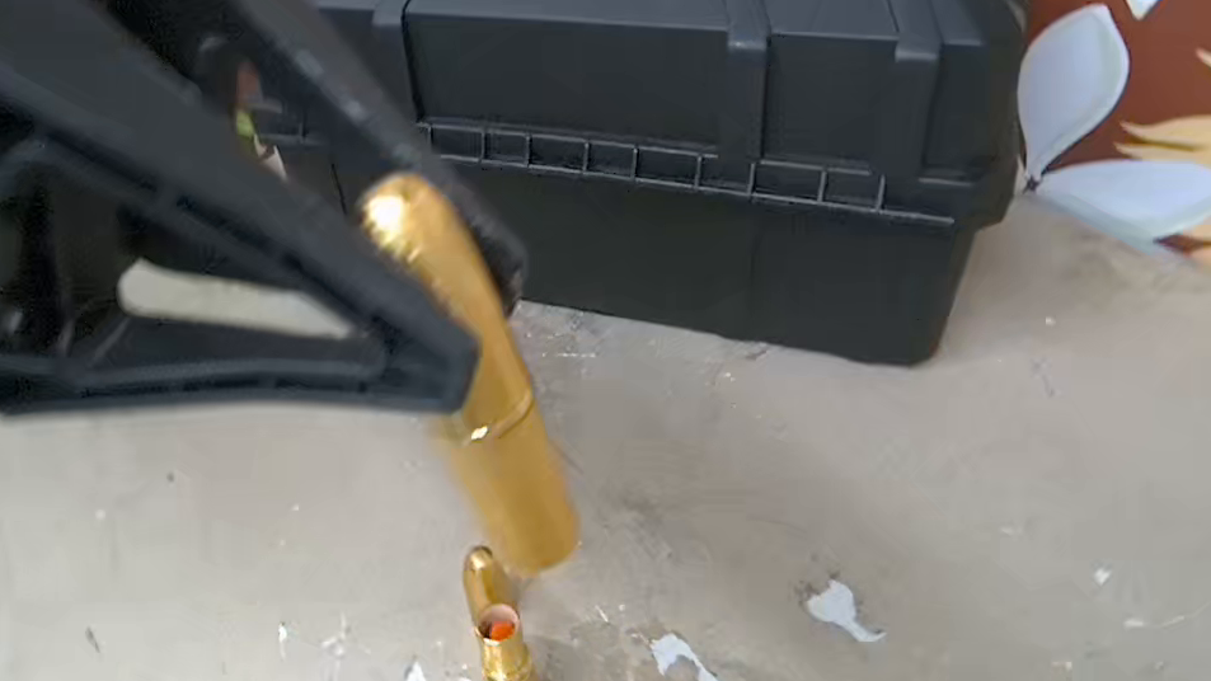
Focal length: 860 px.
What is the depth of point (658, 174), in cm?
42.6
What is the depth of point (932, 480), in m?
0.405
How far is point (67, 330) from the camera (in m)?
0.135
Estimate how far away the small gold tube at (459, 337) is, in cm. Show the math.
True span: about 7.1 cm
Edge pixels: (400, 174), (544, 569)
Span in pixels = sqrt((544 - 400)^2 + (569 - 174)^2) = 420 px
Depth = focal length * true span / span in pixels = 860 * 7.1 / 420 = 14.5 cm
